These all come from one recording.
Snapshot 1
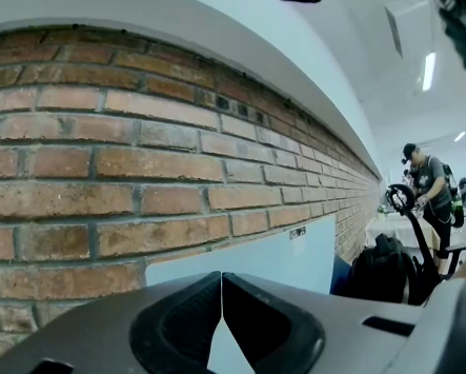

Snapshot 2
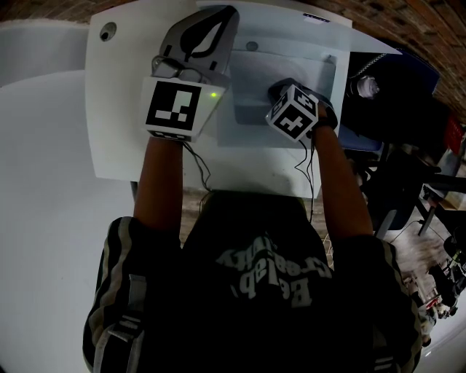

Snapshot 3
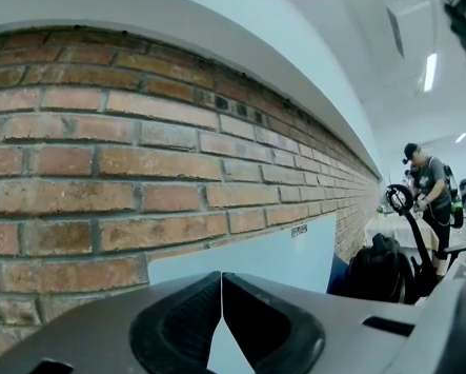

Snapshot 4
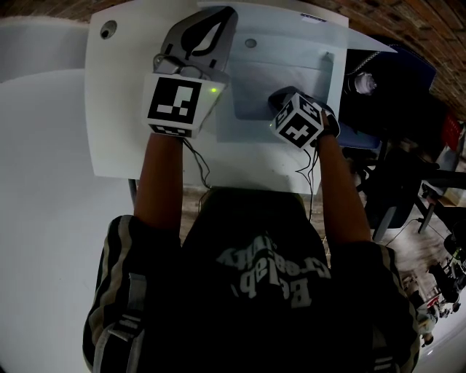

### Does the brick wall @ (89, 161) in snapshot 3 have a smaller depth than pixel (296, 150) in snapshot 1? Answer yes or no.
yes

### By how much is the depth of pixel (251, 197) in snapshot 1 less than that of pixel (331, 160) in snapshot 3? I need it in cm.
43.6

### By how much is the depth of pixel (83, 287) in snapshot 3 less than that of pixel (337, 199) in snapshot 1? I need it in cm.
61.8

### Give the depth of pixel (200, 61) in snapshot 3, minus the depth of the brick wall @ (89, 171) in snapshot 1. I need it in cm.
17.5

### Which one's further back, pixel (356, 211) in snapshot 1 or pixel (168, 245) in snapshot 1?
pixel (356, 211) in snapshot 1

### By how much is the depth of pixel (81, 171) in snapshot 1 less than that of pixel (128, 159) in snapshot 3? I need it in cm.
5.4

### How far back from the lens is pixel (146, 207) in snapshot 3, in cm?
23.4

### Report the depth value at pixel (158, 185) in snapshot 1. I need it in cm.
24.3

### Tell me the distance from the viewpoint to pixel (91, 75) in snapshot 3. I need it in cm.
19.4

